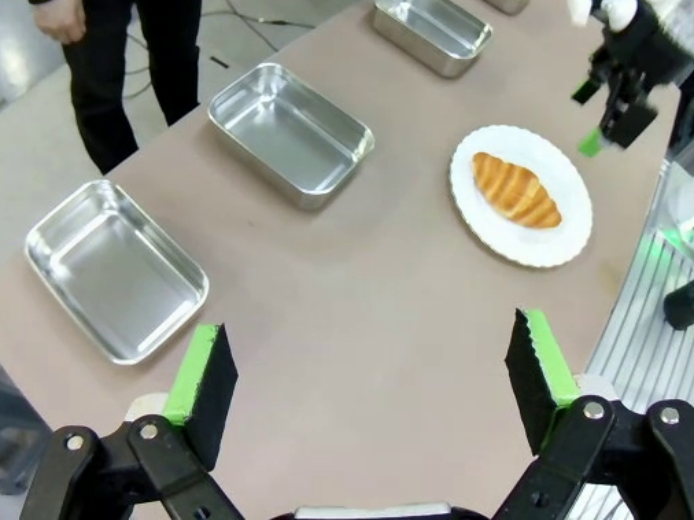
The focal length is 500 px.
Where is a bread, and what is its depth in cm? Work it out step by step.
Location: (515, 190)
Opposite edges: (475, 153), (550, 228)
Span in pixels = √((550 − 475)² + (228 − 153)²) = 106 px
Actual span ≈ 14.3 cm
Distance from the camera = focal length × actual span / span in pixels = 500 × 14.3 / 106 = 67.5 cm
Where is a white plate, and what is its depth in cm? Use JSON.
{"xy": [498, 239], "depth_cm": 60.5}
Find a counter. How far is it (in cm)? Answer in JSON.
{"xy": [361, 273], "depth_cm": 56.3}
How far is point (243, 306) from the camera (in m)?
0.517
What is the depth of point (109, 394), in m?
0.436
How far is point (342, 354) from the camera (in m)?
0.511
